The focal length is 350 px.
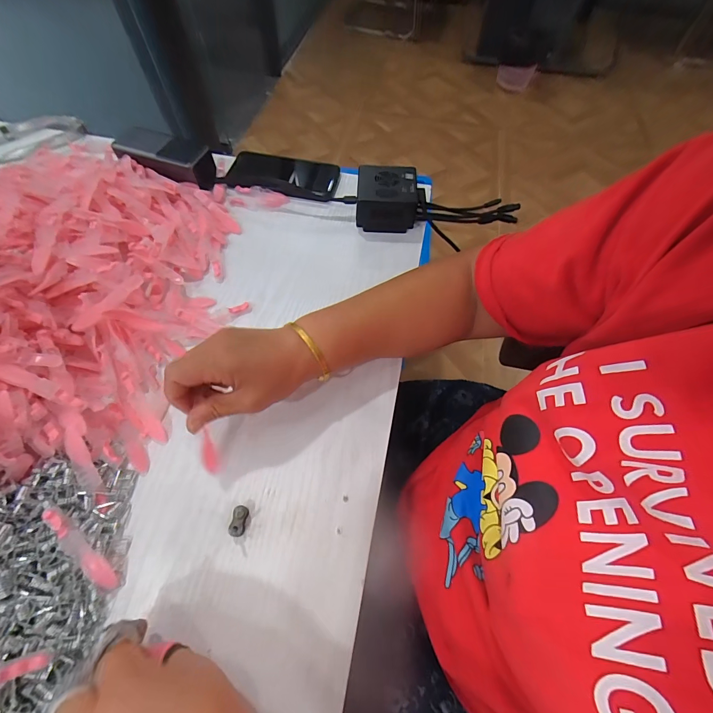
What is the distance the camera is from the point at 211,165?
0.497 m

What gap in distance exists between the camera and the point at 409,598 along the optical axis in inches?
15.67

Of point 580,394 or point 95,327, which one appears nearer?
point 580,394

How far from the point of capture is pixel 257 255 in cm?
45.1

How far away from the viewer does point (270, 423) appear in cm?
34.4

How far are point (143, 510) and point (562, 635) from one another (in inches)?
12.85

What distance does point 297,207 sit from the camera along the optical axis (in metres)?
0.501

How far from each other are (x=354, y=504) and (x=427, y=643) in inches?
8.04

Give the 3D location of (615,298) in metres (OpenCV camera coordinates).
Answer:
(0.172, -0.039, 0.233)

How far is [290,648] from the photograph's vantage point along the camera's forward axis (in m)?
0.266

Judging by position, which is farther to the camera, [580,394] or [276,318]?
[276,318]

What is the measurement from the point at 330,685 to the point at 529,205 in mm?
1880

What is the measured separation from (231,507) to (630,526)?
293mm

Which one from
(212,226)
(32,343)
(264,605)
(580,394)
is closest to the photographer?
(580,394)

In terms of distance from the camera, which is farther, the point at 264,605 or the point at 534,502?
the point at 264,605

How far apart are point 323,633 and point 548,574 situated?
172 millimetres

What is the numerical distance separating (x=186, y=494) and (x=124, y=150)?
0.471 m

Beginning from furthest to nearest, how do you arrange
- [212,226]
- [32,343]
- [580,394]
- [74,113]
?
[74,113], [212,226], [32,343], [580,394]

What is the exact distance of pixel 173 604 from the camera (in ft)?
0.908

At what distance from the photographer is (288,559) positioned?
292mm

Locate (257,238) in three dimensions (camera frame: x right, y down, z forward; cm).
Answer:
(-13.3, -15.7, 46.8)

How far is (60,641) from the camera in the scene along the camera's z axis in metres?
0.246

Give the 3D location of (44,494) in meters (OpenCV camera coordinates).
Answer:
(-0.263, 0.116, 0.296)
